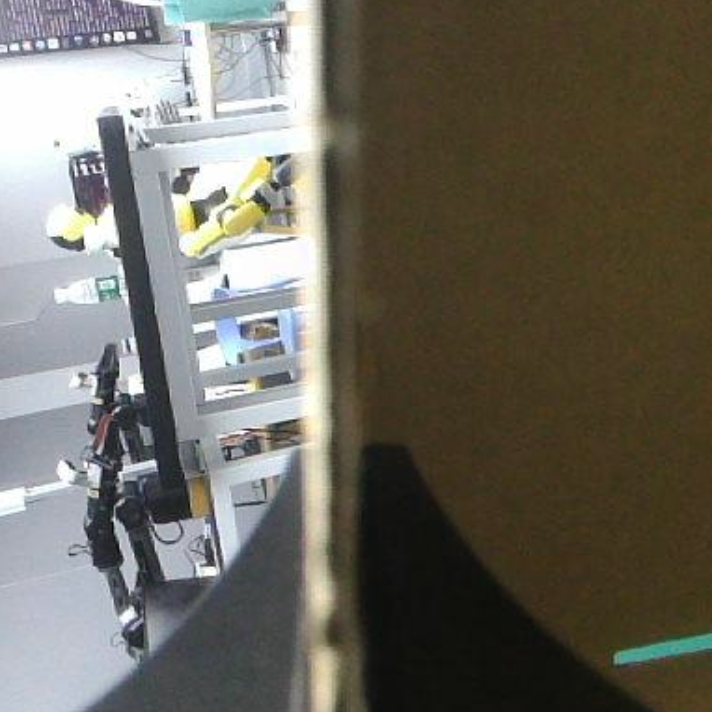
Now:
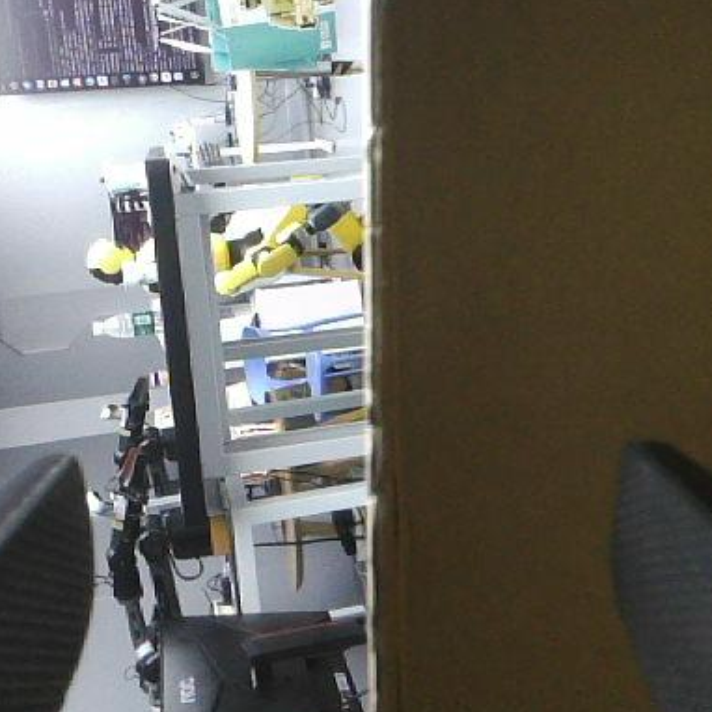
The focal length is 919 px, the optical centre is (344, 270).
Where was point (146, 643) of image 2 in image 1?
[129, 610]
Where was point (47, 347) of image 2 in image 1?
[14, 320]
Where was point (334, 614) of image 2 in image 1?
hidden
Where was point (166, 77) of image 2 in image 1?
[119, 37]
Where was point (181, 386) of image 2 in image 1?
[149, 350]
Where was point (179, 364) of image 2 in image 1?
[146, 327]
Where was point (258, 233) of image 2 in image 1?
[222, 192]
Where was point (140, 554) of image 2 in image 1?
[118, 521]
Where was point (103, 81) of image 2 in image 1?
[54, 43]
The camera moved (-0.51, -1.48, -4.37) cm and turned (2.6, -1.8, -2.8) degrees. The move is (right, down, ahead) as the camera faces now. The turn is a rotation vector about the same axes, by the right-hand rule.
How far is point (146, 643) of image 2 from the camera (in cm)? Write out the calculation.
Same point in image 1: (129, 610)
Lens distortion: small
With the camera's turn undone = (129, 610) rotated by (-2.6, 1.8, 2.8) degrees = (138, 645)
Shift in x = 138 − 146 = -8 px, too small to triangulate
Depth ≈ 199.1 cm
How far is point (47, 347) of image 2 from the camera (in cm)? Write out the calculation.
Same point in image 1: (14, 320)
Lens distortion: small
With the camera's turn undone = (14, 320) rotated by (-2.6, 1.8, 2.8) degrees = (42, 346)
Shift in x = 42 − 47 = -5 px, too small to triangulate
Depth ≈ 525.9 cm
